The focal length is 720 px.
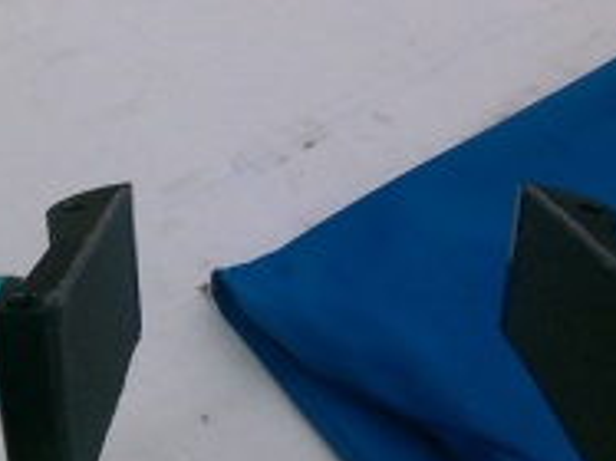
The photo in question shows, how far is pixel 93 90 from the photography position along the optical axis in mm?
295

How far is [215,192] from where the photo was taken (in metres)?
0.25

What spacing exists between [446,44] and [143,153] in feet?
0.47

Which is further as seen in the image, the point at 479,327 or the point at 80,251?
the point at 479,327

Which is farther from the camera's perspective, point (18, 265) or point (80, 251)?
point (18, 265)

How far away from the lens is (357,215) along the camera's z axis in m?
0.24

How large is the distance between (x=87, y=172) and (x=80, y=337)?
0.19 meters

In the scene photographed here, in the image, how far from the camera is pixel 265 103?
28.8 centimetres

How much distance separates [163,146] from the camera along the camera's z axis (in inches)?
10.63

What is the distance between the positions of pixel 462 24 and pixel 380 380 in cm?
19.9

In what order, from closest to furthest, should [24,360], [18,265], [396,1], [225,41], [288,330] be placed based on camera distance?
1. [24,360]
2. [288,330]
3. [18,265]
4. [225,41]
5. [396,1]

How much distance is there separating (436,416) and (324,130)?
0.13 metres

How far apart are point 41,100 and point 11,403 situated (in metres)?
0.24

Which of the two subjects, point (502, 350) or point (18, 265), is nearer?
point (502, 350)

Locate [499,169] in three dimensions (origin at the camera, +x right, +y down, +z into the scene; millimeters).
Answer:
(66, -21, 254)

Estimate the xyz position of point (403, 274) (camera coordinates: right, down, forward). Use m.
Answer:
(0.028, 0.013, 0.218)

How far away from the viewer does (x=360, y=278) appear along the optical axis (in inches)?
8.54

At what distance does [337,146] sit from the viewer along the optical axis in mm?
270

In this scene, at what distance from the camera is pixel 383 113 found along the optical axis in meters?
0.28

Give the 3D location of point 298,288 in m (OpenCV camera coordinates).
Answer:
(-0.003, 0.017, 0.211)

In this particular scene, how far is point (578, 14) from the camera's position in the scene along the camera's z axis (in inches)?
13.12

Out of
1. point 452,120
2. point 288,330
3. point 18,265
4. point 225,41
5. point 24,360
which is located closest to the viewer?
point 24,360

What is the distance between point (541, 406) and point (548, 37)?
0.19 meters
